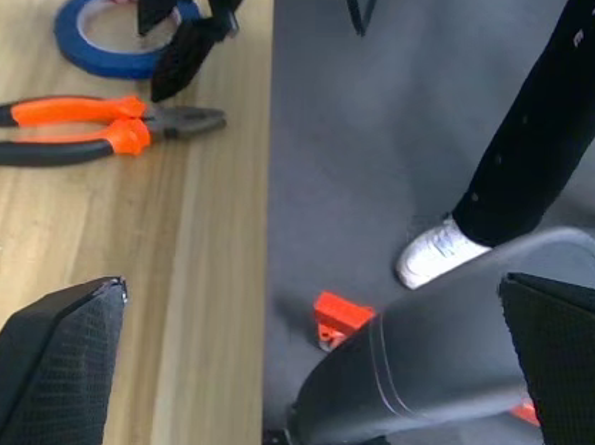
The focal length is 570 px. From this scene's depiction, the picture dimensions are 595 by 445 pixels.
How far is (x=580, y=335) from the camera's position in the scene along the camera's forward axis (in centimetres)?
8.1

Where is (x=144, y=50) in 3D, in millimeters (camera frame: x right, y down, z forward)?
(-114, -128, 417)

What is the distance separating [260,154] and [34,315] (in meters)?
0.311

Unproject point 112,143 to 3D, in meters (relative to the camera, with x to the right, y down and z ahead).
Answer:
(-0.117, -0.050, 0.350)

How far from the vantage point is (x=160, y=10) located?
34.5 centimetres

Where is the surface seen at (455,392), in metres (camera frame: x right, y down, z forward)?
(0.098, 0.107, 0.351)

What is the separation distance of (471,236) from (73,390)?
994 mm

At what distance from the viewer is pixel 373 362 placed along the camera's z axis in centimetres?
41.5

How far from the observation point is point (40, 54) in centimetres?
41.2

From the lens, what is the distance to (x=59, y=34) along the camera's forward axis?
0.409 m

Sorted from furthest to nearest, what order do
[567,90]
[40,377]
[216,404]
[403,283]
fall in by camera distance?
[403,283], [567,90], [216,404], [40,377]

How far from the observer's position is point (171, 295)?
31.5cm

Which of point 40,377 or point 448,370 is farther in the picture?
point 448,370

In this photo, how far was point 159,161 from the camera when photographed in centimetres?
36.7

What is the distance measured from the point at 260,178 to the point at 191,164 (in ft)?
0.151

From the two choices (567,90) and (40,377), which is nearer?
(40,377)

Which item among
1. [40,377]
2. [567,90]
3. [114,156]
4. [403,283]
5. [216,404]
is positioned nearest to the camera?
[40,377]

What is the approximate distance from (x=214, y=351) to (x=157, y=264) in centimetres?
6.4

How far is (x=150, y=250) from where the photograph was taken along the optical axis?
331mm

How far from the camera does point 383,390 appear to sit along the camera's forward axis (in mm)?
408

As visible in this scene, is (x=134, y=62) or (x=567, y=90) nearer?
(x=134, y=62)

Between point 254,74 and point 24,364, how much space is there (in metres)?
0.378
